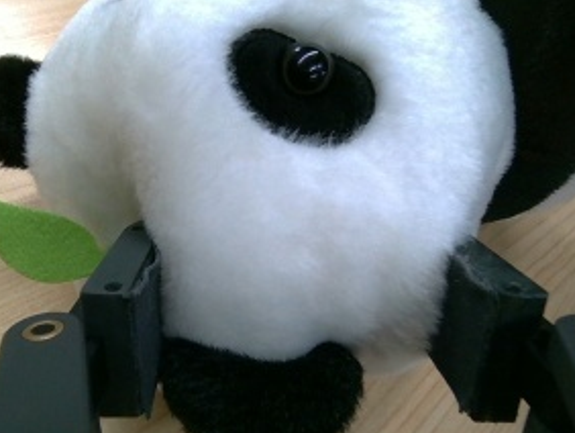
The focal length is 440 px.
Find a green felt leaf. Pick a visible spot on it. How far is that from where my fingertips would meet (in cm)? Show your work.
Where the fingertips would meet: at (284, 250), depth ≈ 11.2 cm
Green felt leaf: at (31, 237), depth ≈ 13.9 cm
Ahead = object depth - fingertip depth = 13.9 - 11.2 = 2.7 cm
Right of the fingertips ≈ -7.7 cm
Down from the fingertips ≈ -0.4 cm
Straight-line distance = √(ahead² + right² + down²) = √(2.7² + (-7.7)² + (-0.4)²) = 8.2 cm
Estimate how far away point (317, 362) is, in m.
0.10
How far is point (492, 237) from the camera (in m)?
0.20
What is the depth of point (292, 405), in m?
0.09
